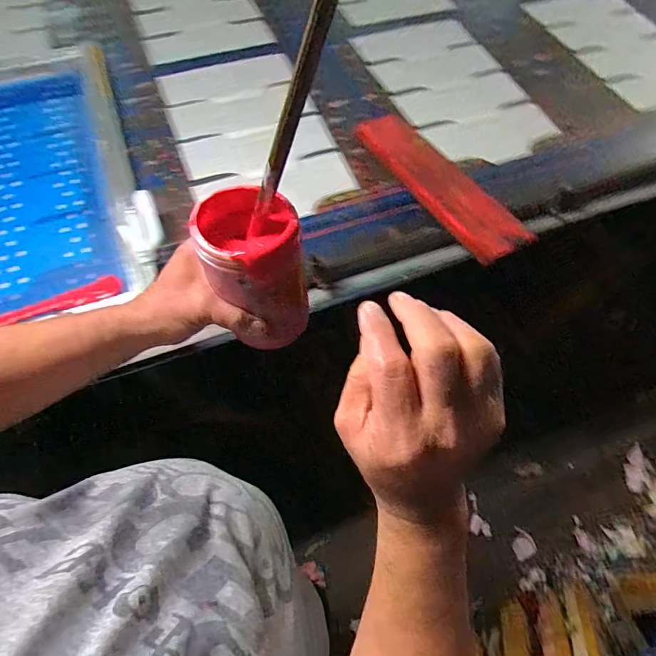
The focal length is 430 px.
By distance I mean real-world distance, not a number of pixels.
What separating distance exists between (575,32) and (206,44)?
907mm

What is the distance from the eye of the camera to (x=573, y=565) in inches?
50.42

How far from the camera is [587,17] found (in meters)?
1.086

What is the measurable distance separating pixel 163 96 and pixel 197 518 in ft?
2.828

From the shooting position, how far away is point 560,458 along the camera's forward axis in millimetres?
1499

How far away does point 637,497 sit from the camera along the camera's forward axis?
139.0cm

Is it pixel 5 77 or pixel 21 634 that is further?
pixel 5 77

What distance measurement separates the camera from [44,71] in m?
0.906

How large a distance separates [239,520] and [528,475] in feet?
4.546

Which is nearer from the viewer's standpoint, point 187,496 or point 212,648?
point 212,648

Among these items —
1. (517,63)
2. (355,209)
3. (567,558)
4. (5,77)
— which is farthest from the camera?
(567,558)

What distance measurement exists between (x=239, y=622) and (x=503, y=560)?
127.7 cm

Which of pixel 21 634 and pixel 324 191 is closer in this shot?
pixel 21 634

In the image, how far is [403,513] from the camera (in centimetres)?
28.9

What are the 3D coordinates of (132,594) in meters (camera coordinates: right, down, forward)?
(-0.124, 0.169, 0.273)

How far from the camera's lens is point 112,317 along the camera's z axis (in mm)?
411

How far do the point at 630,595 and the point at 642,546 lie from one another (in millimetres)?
311

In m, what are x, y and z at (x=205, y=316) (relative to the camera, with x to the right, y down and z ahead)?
(-0.115, -0.011, 0.403)

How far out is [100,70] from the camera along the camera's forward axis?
0.922 metres

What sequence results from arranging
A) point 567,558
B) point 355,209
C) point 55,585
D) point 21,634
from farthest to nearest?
point 567,558, point 355,209, point 55,585, point 21,634

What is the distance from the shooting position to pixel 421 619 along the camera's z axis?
10.99 inches

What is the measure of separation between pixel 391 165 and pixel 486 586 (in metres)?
1.244

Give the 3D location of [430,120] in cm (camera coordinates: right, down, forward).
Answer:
(21.4, -43.4, 89.8)
